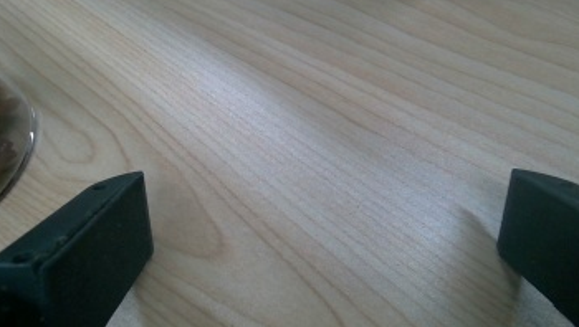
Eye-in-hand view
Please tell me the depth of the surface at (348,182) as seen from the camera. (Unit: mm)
about 105 mm
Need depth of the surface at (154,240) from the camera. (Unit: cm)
about 9.7 cm
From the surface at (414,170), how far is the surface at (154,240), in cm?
about 7.6 cm
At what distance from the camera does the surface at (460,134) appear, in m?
about 0.112 m
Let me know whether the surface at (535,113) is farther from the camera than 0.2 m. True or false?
false
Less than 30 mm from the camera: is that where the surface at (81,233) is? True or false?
false
